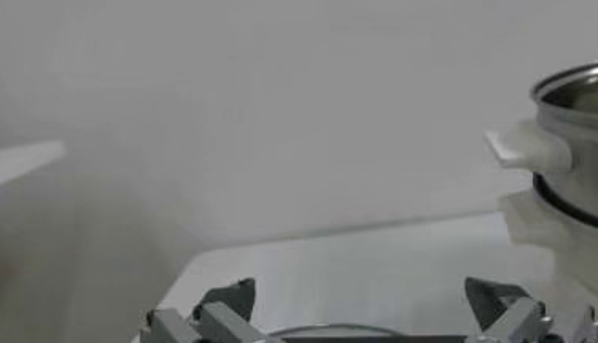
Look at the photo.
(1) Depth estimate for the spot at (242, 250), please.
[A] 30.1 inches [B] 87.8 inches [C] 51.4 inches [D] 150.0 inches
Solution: A
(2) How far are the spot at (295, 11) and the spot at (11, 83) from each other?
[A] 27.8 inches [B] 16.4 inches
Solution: B
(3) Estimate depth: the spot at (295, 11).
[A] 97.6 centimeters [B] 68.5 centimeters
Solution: B
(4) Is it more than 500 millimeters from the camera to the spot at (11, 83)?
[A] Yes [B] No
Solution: A
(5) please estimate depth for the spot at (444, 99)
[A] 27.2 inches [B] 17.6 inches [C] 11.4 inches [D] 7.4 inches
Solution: A
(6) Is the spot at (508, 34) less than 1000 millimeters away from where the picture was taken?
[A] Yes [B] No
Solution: A
